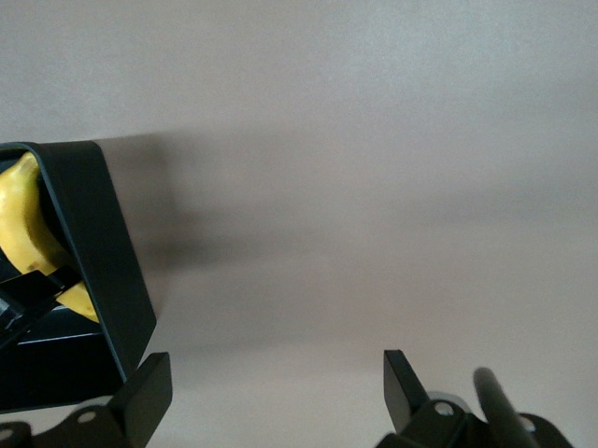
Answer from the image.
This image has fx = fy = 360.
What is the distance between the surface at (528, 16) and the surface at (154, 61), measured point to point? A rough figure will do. 344 mm
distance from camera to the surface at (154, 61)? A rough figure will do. 334 mm
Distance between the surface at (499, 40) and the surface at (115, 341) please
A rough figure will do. 443 mm
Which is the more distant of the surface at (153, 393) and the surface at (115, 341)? the surface at (115, 341)
